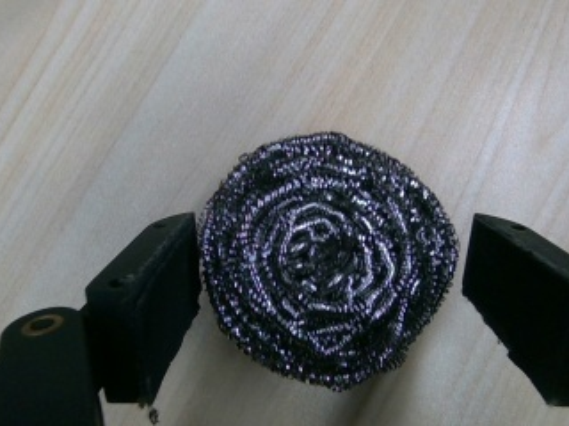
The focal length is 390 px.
Operator: what is distance of the point at (x=338, y=222) to the camera
Robot: Approximately 0.081 meters.
Operator: what depth is the point at (x=537, y=402) at
Robot: Approximately 0.114 meters.
Operator: Who's closer to the camera, the point at (x=285, y=276) or the point at (x=422, y=109)?
Robot: The point at (x=285, y=276).
Operator: Estimate depth: the point at (x=518, y=391).
Robot: Approximately 0.114 meters.
Operator: Taking 0.2 meters as the threshold, is the point at (x=132, y=39) beyond it from the camera?
Robot: No.
Operator: Report the depth value at the point at (x=72, y=149).
Robot: Approximately 0.122 meters.
